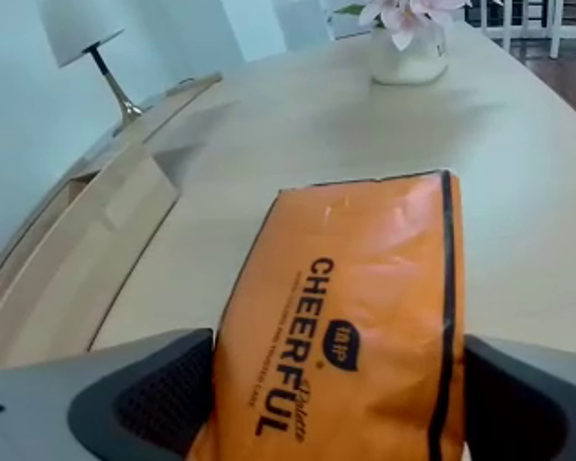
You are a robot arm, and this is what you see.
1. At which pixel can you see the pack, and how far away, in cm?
(343, 361), 9 cm
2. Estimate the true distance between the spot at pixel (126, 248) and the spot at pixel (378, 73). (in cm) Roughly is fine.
37 cm
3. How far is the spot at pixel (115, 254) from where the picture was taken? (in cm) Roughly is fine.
24 cm
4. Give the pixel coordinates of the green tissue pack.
not in the image
